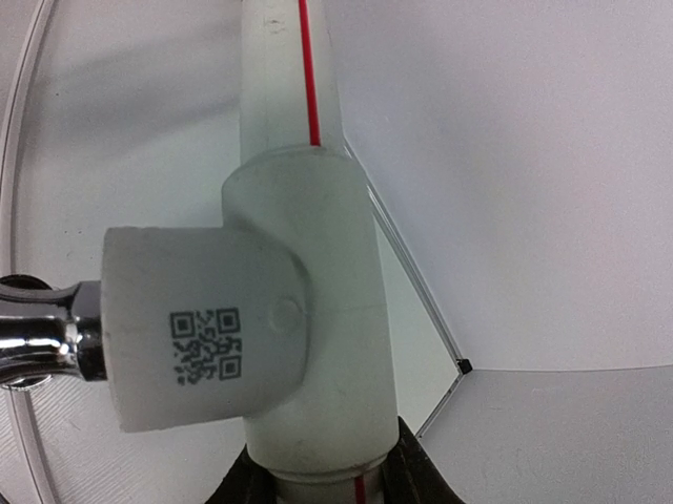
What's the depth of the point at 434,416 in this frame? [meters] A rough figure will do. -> 0.63 meters.
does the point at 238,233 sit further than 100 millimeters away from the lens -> Nope.
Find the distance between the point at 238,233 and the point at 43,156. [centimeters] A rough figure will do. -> 46 centimeters.
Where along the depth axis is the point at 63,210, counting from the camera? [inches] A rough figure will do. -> 14 inches.
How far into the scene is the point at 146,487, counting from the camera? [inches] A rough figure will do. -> 14 inches.
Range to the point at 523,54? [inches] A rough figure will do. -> 14 inches.
